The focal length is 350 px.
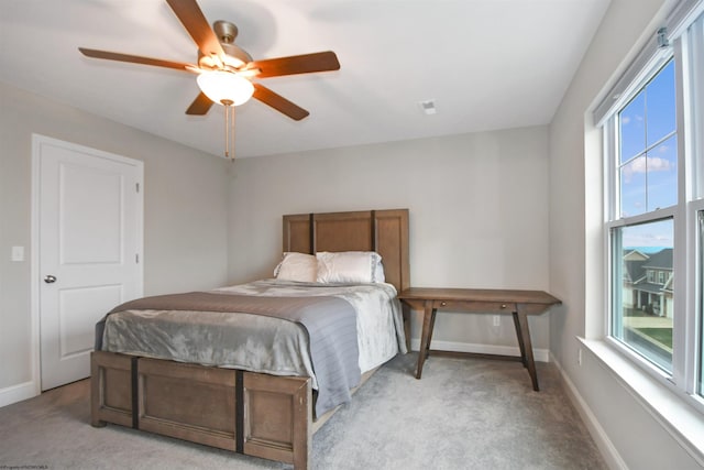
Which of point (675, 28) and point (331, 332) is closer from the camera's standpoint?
point (675, 28)

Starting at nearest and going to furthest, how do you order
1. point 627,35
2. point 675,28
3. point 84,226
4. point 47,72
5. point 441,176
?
point 675,28 → point 627,35 → point 47,72 → point 84,226 → point 441,176

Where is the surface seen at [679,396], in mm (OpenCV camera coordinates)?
(1239, 612, 1323)

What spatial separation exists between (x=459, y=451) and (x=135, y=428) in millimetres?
1912

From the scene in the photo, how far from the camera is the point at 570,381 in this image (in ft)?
8.48

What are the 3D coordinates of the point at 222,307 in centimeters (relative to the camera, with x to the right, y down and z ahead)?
(-76, 43, 207)

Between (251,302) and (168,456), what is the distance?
91 centimetres

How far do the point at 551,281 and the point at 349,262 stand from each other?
1938 millimetres

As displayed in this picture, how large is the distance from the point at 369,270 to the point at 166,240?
227 cm

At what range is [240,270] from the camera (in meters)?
4.71

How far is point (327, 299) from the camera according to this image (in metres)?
2.32

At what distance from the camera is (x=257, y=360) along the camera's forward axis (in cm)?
185

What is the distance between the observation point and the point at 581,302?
7.54ft

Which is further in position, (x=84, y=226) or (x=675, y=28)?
(x=84, y=226)

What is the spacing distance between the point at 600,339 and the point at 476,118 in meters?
2.14

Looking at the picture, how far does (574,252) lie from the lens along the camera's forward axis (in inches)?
97.0

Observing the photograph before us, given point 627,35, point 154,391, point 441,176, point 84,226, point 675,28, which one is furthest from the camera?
point 441,176

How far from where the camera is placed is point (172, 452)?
6.37 ft

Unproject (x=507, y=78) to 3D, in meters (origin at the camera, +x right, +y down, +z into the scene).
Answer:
(1.14, -1.14, 2.56)

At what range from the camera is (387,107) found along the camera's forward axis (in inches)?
121

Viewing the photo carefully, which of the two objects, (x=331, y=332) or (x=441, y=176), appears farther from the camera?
(x=441, y=176)

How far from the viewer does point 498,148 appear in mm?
3629

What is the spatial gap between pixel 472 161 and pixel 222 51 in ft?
9.16
